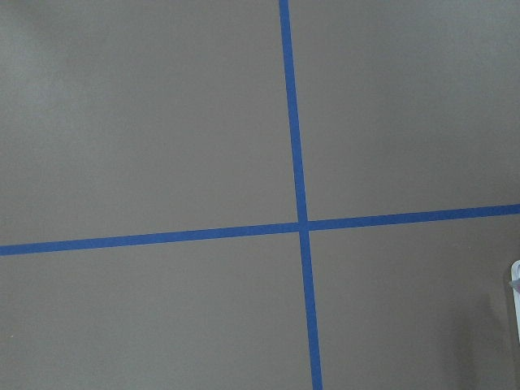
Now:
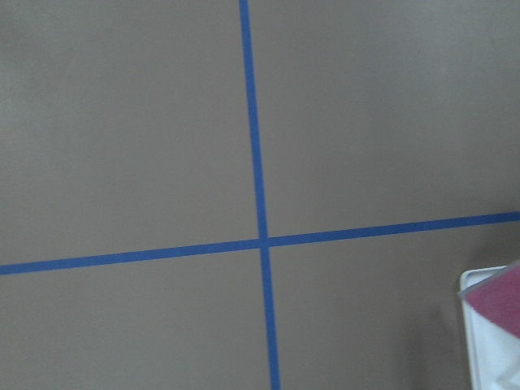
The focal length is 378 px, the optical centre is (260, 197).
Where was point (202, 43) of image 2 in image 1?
[241, 19]
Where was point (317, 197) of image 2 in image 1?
[359, 180]
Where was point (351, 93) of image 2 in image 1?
[396, 71]
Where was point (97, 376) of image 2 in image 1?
[134, 358]
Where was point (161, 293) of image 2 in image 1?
[198, 276]
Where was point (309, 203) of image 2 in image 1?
[351, 186]
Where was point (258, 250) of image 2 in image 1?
[298, 234]
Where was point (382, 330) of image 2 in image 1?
[426, 319]
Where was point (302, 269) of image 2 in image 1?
[343, 254]
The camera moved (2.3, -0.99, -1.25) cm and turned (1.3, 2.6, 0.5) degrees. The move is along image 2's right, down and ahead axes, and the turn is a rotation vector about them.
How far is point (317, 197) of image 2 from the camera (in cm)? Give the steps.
Match in image 1: (359, 180)
Lens distortion: small
Corrected for the turn = (359, 180) rotated by (-1.3, -2.6, -0.5) degrees = (341, 188)
Parallax in x = 341 - 317 = 24 px
Pixels from centre = 341 - 260 = 81 px
Depth = (focal length × move right - pixels from centre × move ahead) / parallax = (378 × 2.3 - 81 × (-1.25)) / 24 = (869.4 - (-101.25)) / 24 = 970.65 / 24 = 40.4 cm
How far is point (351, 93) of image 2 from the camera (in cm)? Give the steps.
Match in image 1: (396, 71)
Lens distortion: small
Corrected for the turn = (396, 71) rotated by (-1.3, -2.6, -0.5) degrees = (375, 81)
Parallax in x = 375 - 351 = 24 px
Pixels from centre = 375 - 260 = 115 px
Depth = (focal length × move right - pixels from centre × move ahead) / parallax = (378 × 2.3 - 115 × (-1.25)) / 24 = (869.4 - (-143.75)) / 24 = 1013.15 / 24 = 42.2 cm
